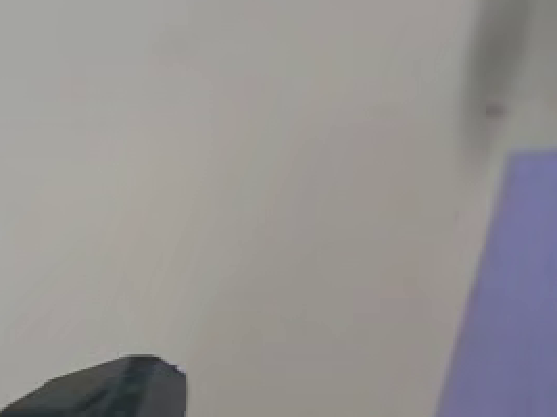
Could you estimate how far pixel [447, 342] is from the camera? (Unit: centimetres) 19.1 cm, roughly.
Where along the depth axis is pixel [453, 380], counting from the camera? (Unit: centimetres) Somewhere near 18.4 cm.
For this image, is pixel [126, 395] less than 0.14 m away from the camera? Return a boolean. True
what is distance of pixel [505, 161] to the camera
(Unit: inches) Somewhere near 9.0 in.
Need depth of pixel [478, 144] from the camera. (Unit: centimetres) Roughly 23.6 cm.
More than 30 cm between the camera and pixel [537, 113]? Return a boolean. False
